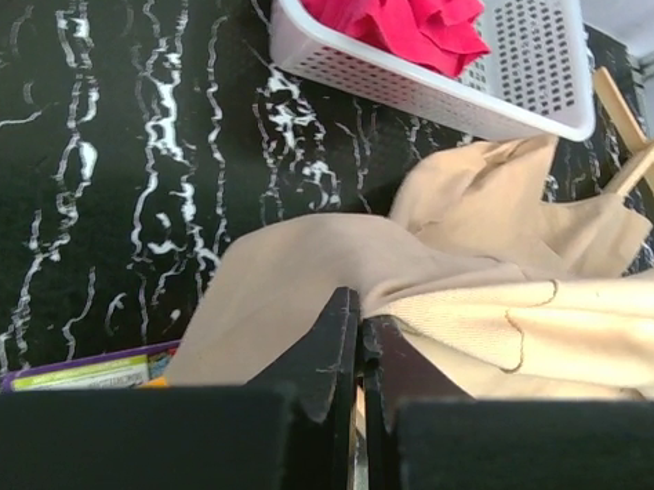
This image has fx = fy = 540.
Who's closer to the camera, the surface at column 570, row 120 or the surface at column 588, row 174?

surface at column 570, row 120

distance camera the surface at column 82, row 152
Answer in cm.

37.9

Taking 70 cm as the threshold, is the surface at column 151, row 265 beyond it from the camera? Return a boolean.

False

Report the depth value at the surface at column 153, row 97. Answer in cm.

41.3

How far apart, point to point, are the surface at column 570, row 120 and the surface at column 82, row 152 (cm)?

44.3

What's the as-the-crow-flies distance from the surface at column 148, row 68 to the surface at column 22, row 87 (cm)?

8.7

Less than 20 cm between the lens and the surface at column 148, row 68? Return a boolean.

False

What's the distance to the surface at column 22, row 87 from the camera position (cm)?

37.1

